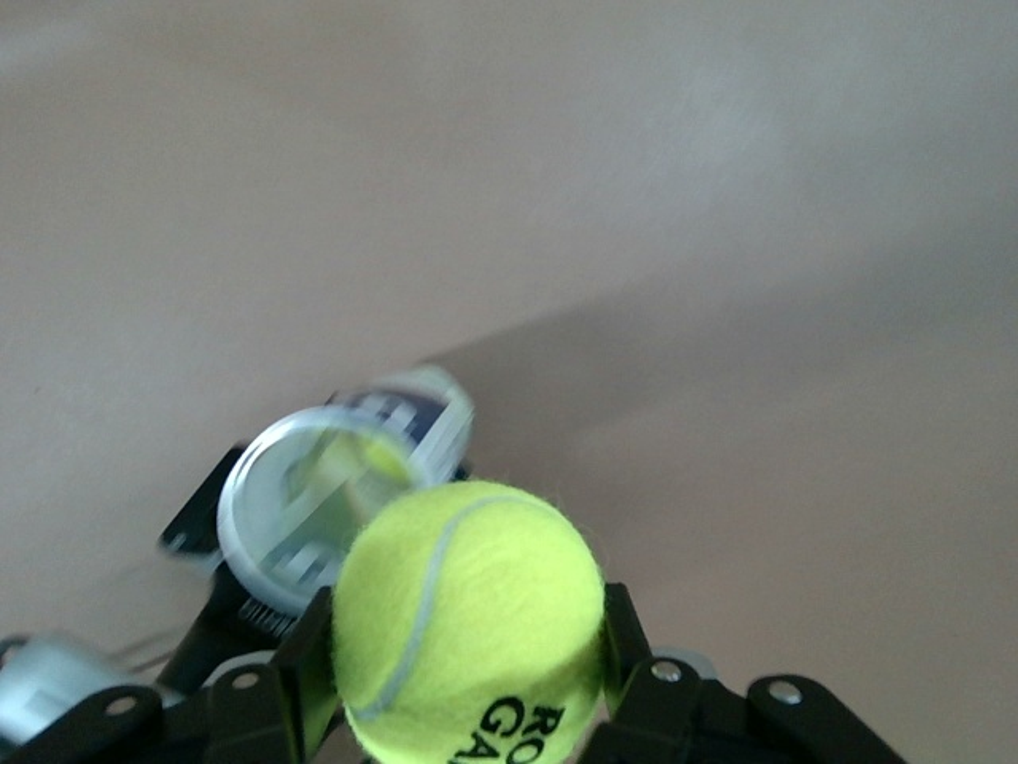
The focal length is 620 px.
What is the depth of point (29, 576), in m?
0.447
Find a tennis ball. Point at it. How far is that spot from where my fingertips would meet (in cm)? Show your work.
Where the fingertips would meet: pixel (472, 608), depth ≈ 16.4 cm
Tennis ball: pixel (468, 608), depth ≈ 12.6 cm
Ahead = object depth - fingertip depth = 12.6 - 16.4 = -3.8 cm
Right of the fingertips ≈ 0.2 cm
Down from the fingertips ≈ -1.4 cm
Distance = √(ahead² + right² + down²) = √((-3.8)² + 0.2² + (-1.4)²) = 4.1 cm
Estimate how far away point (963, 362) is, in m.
0.419
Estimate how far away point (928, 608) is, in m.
0.449
